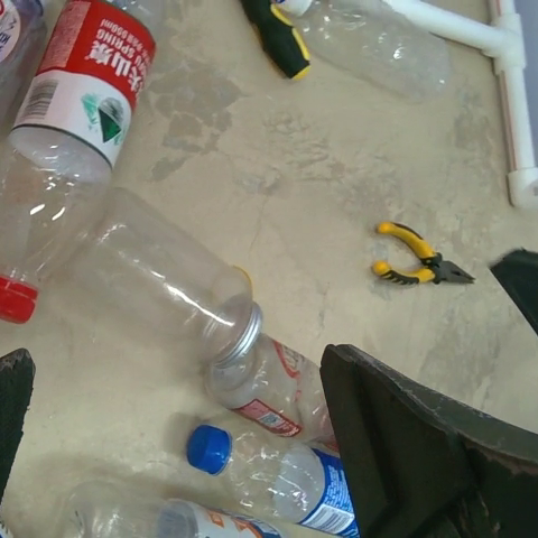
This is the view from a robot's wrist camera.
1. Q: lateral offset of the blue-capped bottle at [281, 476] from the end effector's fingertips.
Right: 5.8 centimeters.
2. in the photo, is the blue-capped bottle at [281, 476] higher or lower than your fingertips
Lower.
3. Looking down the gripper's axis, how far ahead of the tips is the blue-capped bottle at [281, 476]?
3.8 centimeters.
